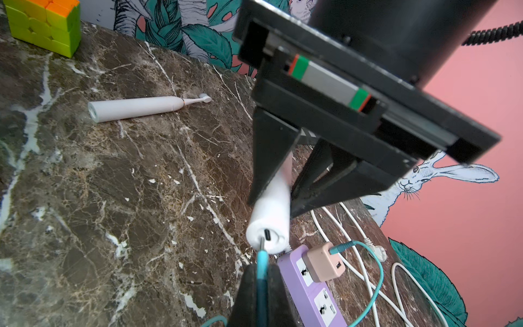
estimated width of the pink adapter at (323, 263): 4.9 centimeters
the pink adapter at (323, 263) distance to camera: 25.4 centimeters
